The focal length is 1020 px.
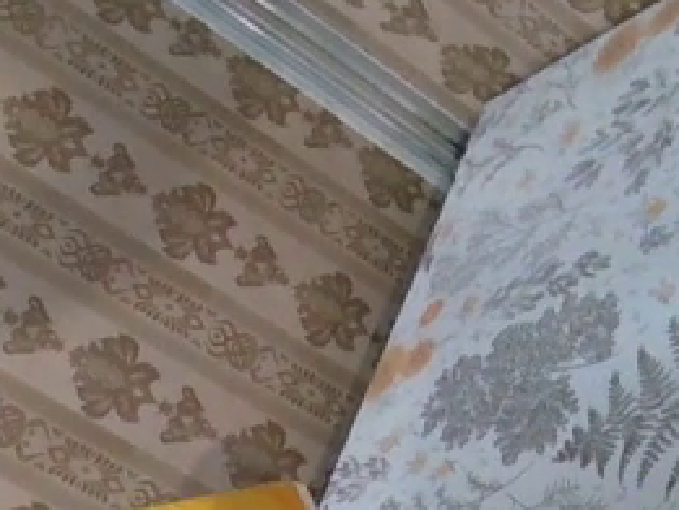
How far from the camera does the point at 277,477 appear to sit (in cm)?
78.5

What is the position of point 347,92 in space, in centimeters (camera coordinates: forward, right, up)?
(88.4, 0.3, 13.4)

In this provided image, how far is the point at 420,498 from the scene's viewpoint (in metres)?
0.61

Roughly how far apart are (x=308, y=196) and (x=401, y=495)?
0.31 meters

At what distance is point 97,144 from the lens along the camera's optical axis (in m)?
0.78

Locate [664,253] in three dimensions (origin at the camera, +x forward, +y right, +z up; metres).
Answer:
(0.556, 0.164, -0.001)

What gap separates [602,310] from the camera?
571mm

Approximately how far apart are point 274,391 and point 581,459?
13.21 inches

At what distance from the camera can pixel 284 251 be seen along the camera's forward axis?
2.751ft

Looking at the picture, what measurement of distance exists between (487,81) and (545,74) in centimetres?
6.9

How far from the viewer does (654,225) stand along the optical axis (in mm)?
579

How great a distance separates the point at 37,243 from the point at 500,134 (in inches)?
14.10

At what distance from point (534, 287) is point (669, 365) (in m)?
0.15

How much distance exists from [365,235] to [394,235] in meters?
0.03

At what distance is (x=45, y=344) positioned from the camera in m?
0.72

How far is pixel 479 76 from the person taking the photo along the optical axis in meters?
0.86

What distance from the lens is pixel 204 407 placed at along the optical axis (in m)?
0.77

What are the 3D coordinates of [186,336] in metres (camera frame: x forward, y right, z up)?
(0.776, -0.118, -0.063)
